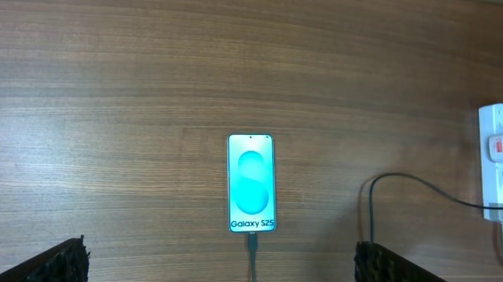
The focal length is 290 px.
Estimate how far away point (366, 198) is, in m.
0.467
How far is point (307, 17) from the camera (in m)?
0.488
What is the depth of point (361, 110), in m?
0.484
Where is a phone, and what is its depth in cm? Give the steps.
Pixel: (251, 147)
Edges: (249, 135), (253, 231)
Apparent span = √((253 - 249)² + (231 - 135)²) = 96 px
True span ≈ 14.3 cm
Distance = focal length · true span / apparent span = 290 · 14.3 / 96 = 43.2 cm
